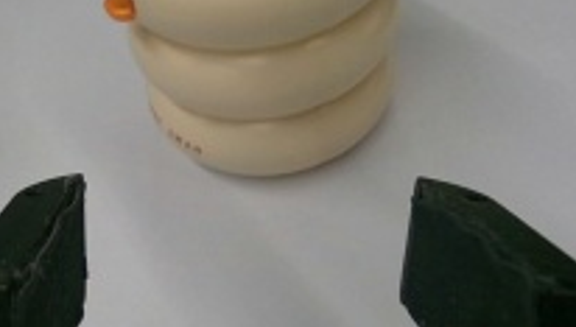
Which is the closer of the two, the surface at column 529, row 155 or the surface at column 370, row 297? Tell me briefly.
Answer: the surface at column 370, row 297
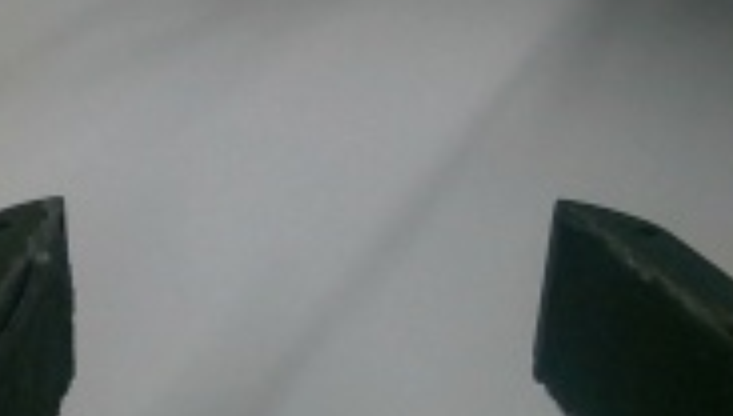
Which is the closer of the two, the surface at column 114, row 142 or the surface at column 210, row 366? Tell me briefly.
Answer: the surface at column 210, row 366
